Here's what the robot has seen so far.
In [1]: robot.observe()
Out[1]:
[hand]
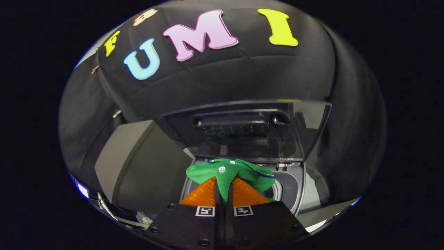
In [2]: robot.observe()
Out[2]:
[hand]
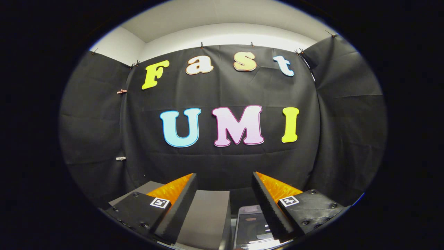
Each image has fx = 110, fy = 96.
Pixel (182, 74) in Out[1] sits 55.1 cm from the camera.
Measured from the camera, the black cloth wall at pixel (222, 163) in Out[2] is 80.5 cm away.
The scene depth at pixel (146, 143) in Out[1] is 28.2 cm.
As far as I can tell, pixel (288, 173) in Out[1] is 28.4 cm from the camera.
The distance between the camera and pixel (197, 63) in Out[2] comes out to 81.6 cm.
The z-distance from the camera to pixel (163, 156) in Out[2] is 81.9 cm.
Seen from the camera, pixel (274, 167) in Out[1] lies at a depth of 31.6 cm.
